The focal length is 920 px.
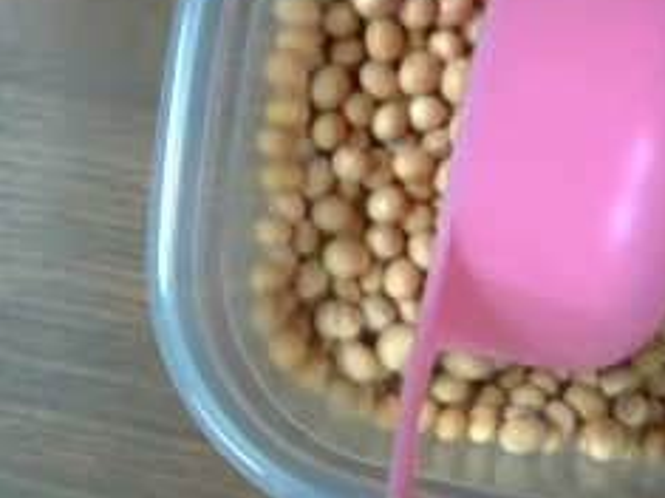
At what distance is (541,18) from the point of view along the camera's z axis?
125mm

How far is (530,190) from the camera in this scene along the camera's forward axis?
0.404 feet

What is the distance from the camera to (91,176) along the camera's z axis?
21.4 centimetres

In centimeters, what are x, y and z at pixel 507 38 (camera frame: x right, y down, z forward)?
(2.4, -2.8, 12.5)

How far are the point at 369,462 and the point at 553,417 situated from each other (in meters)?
0.042

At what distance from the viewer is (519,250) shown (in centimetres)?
12.5

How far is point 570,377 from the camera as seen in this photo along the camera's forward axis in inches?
6.45

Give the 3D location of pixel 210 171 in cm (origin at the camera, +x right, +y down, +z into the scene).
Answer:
(-1.7, -1.1, 13.7)

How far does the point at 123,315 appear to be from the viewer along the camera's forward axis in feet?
0.694

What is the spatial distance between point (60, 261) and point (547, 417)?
117 mm

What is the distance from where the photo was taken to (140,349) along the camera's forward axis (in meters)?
0.211

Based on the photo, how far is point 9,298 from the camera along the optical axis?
0.709 ft

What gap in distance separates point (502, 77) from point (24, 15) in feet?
0.442

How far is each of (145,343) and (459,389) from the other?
81mm

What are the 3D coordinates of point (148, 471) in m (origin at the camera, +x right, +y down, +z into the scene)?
(-0.042, 0.051, 0.209)

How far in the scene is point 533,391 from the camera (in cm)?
16.3

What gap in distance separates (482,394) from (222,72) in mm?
72

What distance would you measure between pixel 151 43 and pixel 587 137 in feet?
0.398
